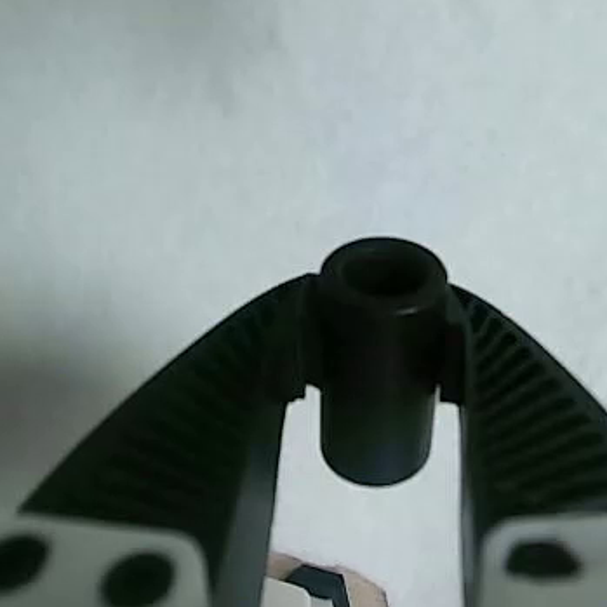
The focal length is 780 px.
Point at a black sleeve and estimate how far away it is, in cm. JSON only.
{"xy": [380, 385], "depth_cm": 13.1}
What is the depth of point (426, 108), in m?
0.218
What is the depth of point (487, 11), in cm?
21.5
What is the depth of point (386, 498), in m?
0.235
